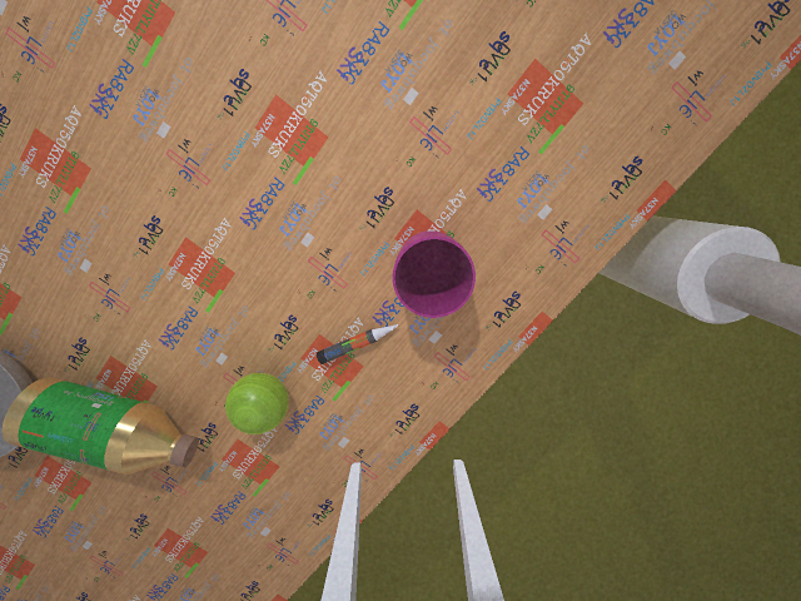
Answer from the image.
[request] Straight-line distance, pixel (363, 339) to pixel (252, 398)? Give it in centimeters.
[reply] ~11.6 centimetres.
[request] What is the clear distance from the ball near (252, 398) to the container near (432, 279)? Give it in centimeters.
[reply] ~15.5 centimetres.
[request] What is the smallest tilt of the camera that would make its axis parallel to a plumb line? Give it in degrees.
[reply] ~16 degrees.
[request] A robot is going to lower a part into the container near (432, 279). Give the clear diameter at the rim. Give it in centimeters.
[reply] ~6.2 centimetres.
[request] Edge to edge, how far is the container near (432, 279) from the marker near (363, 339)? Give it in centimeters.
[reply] ~3.7 centimetres.
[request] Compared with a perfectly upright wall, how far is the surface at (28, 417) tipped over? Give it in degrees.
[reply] ~61 degrees.
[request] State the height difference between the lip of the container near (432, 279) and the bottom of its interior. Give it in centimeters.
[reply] ~6.8 centimetres.
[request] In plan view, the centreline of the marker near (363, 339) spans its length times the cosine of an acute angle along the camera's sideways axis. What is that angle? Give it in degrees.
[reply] ~24 degrees.
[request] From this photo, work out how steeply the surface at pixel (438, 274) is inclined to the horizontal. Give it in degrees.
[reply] ~0 degrees.
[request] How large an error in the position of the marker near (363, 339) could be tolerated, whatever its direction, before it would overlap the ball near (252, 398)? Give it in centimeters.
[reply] ~4.2 centimetres.
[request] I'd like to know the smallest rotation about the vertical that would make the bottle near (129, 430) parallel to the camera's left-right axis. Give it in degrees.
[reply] ~17 degrees.
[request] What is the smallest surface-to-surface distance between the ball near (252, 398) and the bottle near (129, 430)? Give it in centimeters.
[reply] ~5.0 centimetres.
